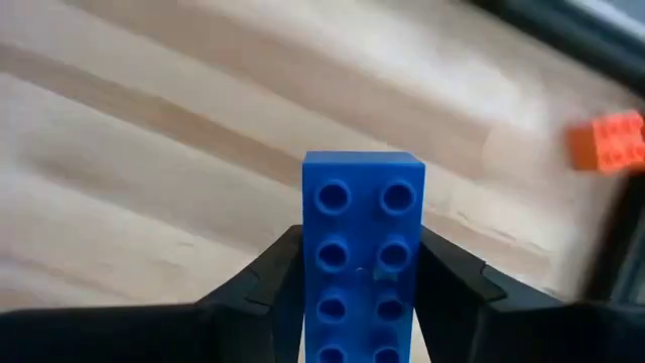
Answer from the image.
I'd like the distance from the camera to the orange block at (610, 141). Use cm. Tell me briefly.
19.8 cm, roughly.
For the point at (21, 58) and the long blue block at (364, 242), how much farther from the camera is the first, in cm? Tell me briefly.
Around 7.5 cm deeper.
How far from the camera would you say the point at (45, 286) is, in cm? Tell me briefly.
It's 16.5 cm away.
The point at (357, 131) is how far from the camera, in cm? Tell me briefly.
About 18.7 cm.
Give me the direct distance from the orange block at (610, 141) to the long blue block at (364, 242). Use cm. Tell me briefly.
I get 20.3 cm.
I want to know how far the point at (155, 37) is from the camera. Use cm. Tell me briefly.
It's about 16.9 cm away.
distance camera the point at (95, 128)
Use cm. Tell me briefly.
16.6 cm or so.
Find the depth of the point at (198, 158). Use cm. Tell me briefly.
The depth is 17.4 cm.
